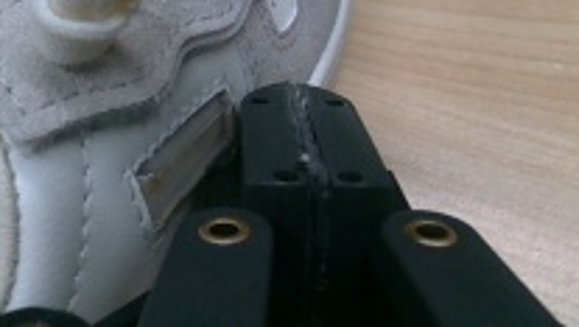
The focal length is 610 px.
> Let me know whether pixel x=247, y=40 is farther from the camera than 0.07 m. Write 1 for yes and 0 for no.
1
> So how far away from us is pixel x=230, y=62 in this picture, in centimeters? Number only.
9.4
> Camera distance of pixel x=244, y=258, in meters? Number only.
0.068
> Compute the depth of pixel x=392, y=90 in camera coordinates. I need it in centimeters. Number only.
13.9
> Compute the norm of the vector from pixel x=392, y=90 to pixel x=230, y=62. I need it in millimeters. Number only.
56
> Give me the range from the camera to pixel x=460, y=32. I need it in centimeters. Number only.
14.8
